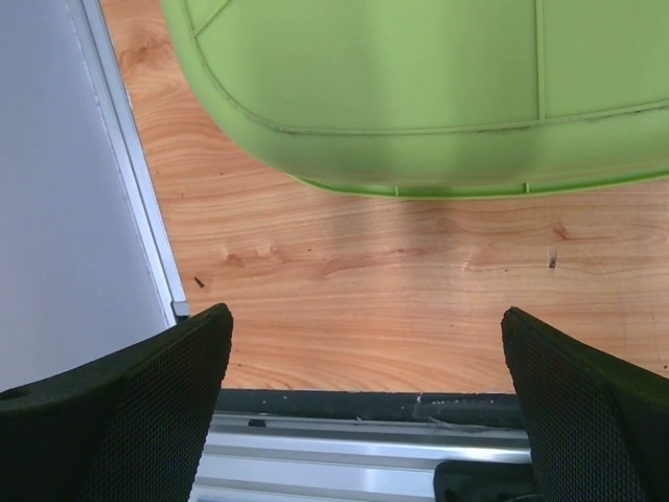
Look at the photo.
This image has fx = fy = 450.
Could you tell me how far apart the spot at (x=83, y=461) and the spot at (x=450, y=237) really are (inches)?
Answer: 7.1
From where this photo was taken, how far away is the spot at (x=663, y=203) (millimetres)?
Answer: 184
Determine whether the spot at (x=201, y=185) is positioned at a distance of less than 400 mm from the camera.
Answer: yes
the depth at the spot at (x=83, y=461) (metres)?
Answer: 0.075
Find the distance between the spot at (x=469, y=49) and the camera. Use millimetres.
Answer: 123
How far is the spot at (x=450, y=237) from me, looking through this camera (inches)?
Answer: 8.7
